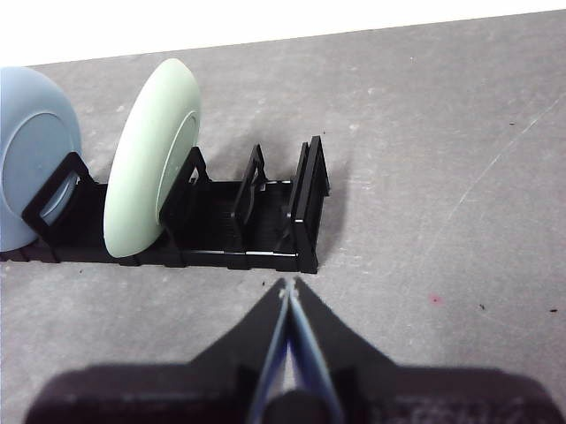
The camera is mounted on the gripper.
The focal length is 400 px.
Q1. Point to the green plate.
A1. (149, 155)

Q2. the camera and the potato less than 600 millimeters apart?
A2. I don't see the potato anywhere in the frame.

